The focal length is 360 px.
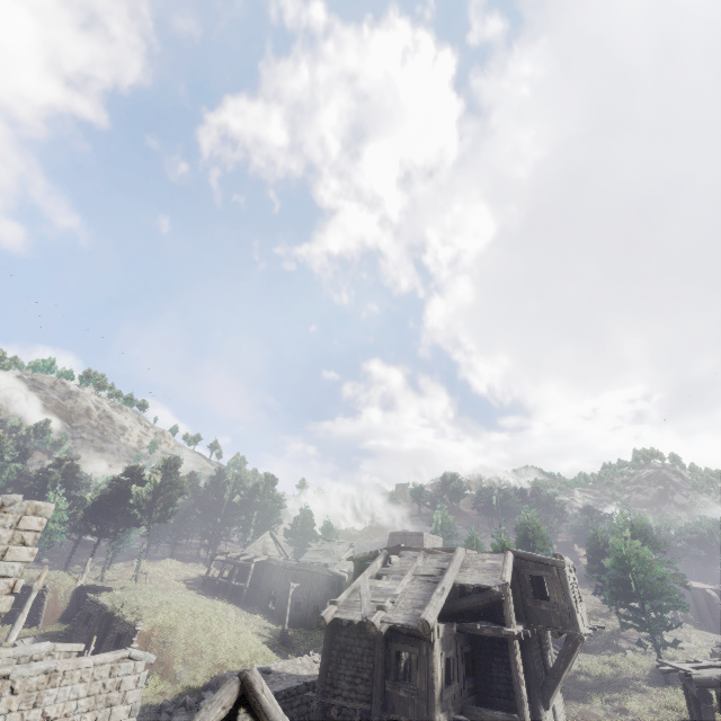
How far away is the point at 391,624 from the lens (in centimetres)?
1448

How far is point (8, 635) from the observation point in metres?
24.6

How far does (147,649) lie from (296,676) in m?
9.43

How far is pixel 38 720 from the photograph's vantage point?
11383mm

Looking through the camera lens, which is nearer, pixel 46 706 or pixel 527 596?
pixel 46 706

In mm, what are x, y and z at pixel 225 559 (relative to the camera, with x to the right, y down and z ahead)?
(-16851, 24889, 45125)

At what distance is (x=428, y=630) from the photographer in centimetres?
1374

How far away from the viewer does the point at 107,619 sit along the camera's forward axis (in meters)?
25.2

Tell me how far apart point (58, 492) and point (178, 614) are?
35281 mm

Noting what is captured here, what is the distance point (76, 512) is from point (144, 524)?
45.9ft

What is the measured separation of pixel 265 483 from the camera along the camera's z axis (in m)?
66.9

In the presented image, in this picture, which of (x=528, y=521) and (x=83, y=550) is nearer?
(x=528, y=521)

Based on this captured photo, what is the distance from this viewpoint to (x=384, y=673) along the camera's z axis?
563 inches

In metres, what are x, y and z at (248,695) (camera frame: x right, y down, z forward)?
(-2.47, 7.39, 7.95)

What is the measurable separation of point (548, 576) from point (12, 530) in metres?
20.8

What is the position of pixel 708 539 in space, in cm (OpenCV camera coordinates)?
(6724, 3455, 6975)

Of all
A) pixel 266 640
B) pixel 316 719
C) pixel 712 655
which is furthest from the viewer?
pixel 266 640

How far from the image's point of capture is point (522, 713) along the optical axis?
13523mm

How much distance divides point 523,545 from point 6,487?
6333 centimetres

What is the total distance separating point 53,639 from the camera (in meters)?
25.9

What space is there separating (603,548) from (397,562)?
36.8m

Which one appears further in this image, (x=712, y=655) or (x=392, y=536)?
(x=392, y=536)

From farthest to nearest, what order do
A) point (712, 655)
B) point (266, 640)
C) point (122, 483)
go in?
point (122, 483) → point (266, 640) → point (712, 655)
